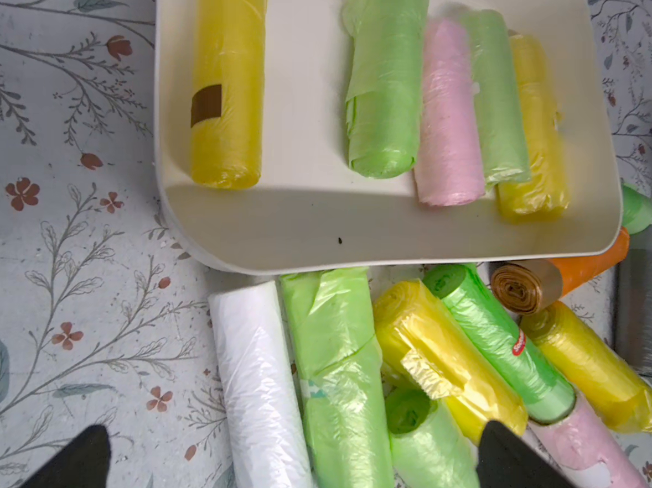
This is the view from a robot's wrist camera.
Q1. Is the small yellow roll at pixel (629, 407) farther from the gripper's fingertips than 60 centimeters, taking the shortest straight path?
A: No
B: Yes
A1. A

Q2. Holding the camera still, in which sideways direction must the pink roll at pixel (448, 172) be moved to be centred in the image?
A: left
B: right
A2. A

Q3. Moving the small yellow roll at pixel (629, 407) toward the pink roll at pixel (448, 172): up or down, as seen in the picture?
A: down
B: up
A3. B

